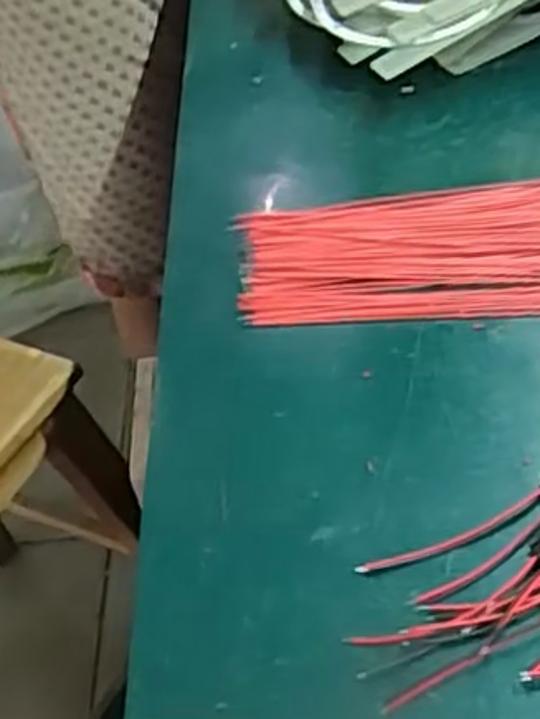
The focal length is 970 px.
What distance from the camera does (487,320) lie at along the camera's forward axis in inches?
18.17

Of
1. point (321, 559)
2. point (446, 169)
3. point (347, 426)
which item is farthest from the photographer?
point (446, 169)

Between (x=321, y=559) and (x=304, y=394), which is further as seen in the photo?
(x=304, y=394)

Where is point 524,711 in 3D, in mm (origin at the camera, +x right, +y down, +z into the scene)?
(89, 123, 320)

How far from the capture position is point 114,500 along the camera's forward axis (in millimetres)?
835

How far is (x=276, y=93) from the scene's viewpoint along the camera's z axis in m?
0.63

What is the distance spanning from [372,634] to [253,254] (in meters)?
0.22

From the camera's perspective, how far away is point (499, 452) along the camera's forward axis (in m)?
0.40

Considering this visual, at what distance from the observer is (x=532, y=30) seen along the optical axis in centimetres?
63.9

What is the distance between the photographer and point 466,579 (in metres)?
0.36

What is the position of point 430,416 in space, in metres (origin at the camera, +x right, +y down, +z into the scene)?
(0.071, 0.026, 0.423)

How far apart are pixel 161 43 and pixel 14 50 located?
0.468 ft

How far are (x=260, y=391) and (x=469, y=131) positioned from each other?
0.24 m

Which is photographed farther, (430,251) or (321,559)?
(430,251)

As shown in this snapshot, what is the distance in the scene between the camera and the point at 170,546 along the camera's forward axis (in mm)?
381

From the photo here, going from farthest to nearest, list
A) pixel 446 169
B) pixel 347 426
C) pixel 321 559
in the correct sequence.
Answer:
pixel 446 169 > pixel 347 426 > pixel 321 559

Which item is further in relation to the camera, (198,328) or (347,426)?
(198,328)

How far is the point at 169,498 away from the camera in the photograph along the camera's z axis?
402 mm

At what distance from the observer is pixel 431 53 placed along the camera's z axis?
590 millimetres

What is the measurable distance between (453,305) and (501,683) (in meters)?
0.20

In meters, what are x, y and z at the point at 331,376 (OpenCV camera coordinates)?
(0.029, 0.009, 0.445)

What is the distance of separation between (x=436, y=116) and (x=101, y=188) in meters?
0.45

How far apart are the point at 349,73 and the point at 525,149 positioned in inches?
4.83
